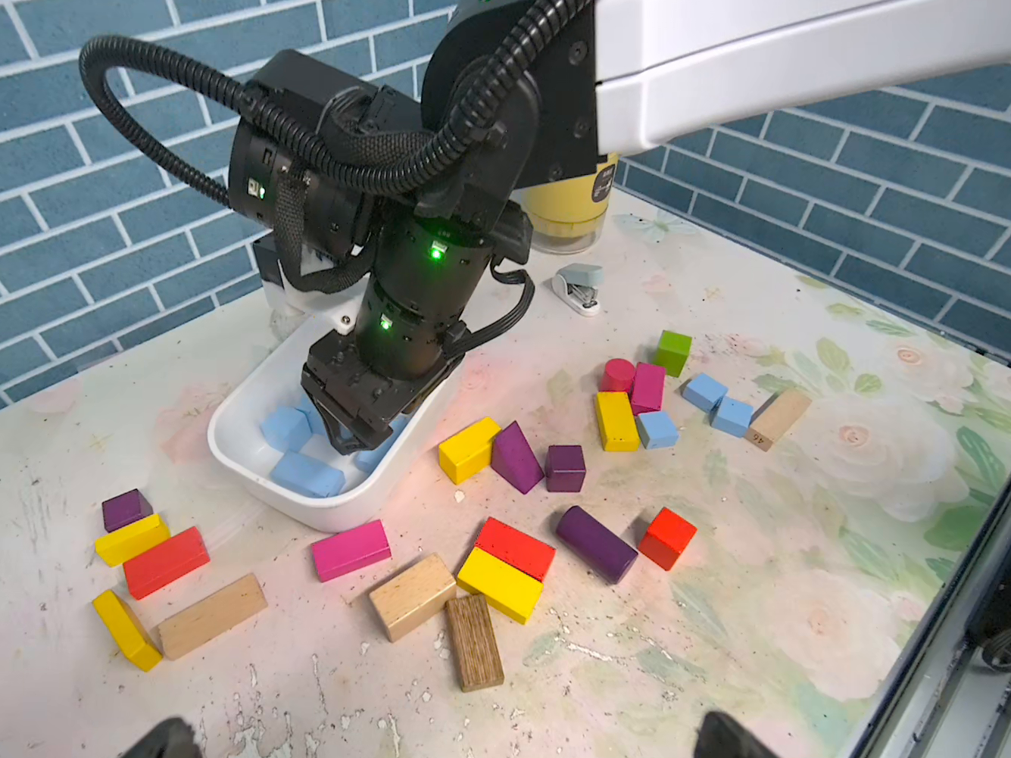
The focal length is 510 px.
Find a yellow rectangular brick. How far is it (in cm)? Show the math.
Position in the image: (486, 578)
Edges: (463, 564), (535, 605)
Size in pixels = √((535 − 463)² + (605 − 564)²) = 83 px
True size ≈ 5.9 cm
Distance from the camera = focal length × true size ÷ size in pixels = 510 × 5.9 ÷ 83 = 36.3 cm
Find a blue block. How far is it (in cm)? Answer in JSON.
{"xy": [300, 473], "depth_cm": 45.3}
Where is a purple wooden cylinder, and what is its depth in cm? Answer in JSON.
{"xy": [582, 534], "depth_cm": 39.5}
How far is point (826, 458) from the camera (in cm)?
46.5
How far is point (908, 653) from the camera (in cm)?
38.0
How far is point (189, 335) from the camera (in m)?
0.591
